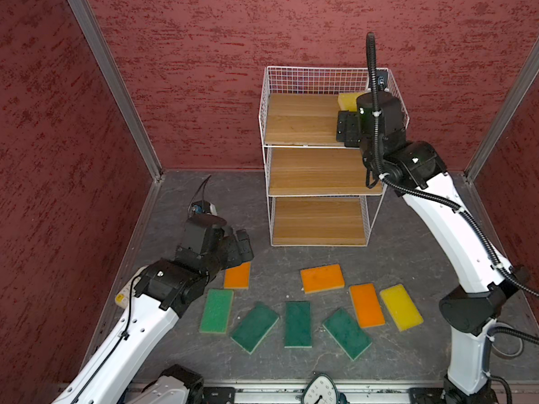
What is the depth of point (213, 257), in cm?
60.6
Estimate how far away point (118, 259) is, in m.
1.038
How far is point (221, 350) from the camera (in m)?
0.843
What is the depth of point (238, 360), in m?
0.829
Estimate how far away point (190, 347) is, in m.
0.848
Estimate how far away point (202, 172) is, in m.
1.251
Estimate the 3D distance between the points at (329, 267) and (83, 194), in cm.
69.0
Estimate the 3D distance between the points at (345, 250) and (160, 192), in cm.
70.7
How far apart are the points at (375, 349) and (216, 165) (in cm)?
84.9
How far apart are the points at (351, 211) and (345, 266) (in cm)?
21.7
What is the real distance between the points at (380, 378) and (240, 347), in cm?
35.3
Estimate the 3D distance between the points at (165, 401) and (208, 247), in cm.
29.3
